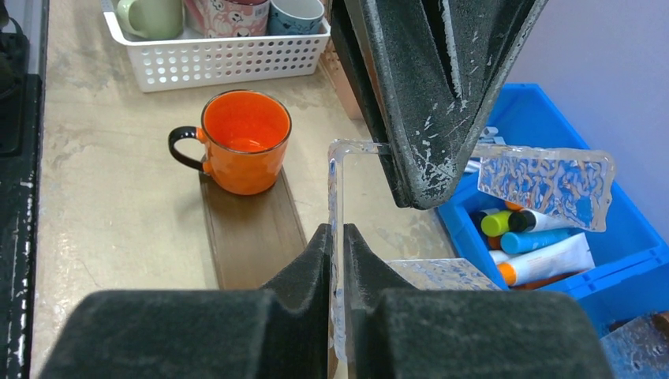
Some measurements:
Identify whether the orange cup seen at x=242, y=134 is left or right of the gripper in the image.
left
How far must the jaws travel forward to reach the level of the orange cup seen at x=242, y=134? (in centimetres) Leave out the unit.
23.0
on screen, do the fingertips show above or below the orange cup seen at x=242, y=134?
below
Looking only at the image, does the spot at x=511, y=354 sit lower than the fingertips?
yes
